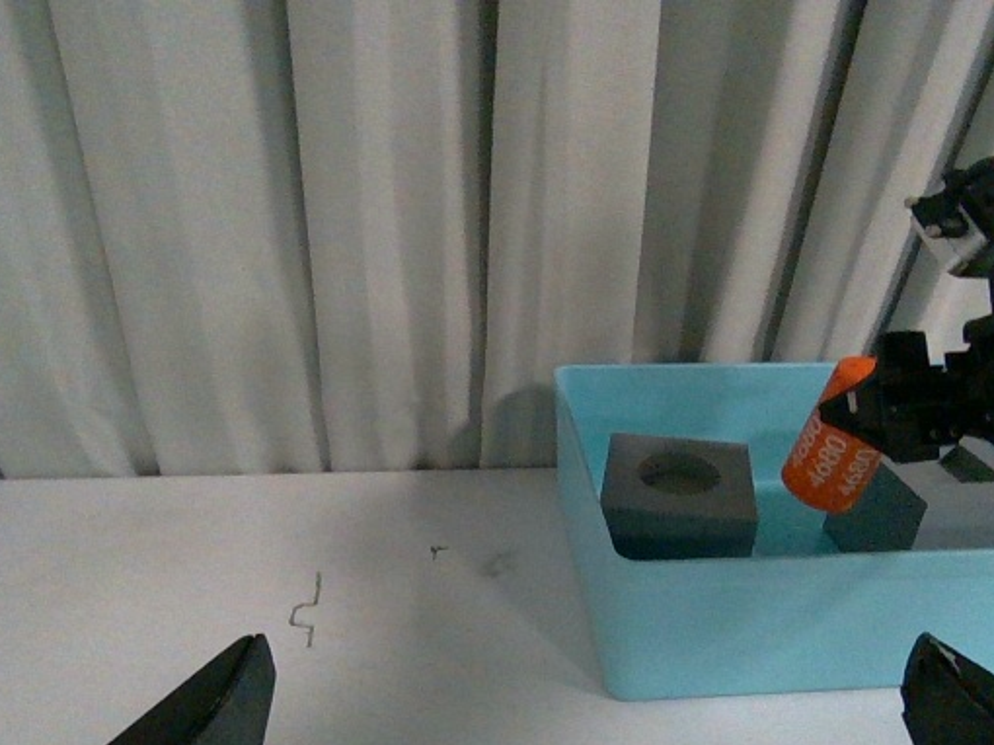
Current distance from fingertips to the orange cylinder located at (831, 459) in millimetres?

328 mm

